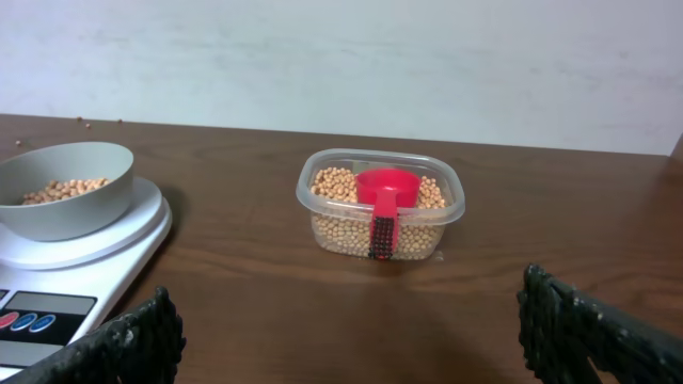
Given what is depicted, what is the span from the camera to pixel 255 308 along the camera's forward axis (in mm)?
293

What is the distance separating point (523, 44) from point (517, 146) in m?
0.17

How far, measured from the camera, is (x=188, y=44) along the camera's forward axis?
548mm

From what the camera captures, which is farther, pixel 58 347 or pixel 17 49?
pixel 17 49

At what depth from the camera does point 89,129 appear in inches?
23.24

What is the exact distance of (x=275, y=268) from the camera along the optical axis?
13.15 inches

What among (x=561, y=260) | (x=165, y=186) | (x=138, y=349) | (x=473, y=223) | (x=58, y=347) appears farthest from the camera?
(x=165, y=186)

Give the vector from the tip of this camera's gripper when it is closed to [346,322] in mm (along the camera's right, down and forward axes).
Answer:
(7, 75, 191)

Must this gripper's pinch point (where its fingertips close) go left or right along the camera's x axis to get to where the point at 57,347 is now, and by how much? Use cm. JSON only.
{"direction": "left", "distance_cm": 19.4}

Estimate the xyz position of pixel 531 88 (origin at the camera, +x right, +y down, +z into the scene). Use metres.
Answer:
(0.311, -0.164, 0.552)

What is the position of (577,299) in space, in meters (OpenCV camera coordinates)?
(0.052, 0.024, 0.074)

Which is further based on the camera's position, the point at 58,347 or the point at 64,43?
the point at 64,43

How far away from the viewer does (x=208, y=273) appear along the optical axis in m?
0.33

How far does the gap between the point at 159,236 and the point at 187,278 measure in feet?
0.18

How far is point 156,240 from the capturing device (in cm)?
33.3

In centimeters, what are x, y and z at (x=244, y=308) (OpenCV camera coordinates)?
(-7.9, 10.1, 29.3)

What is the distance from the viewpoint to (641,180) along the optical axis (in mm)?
516

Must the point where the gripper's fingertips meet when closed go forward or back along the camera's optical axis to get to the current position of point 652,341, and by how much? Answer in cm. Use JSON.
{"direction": "back", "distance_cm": 3.6}

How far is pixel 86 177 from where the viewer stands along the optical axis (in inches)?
14.24

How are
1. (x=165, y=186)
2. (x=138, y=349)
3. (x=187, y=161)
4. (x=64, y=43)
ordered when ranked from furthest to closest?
(x=64, y=43), (x=187, y=161), (x=165, y=186), (x=138, y=349)

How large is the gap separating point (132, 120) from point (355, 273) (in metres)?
0.53

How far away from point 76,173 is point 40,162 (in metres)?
0.03

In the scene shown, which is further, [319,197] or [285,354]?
[319,197]

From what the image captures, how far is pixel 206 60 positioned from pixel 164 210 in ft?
1.01

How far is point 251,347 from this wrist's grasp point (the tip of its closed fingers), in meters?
0.20

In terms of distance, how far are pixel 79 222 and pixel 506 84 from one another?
23.10 inches

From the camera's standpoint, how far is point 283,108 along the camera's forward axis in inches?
23.38
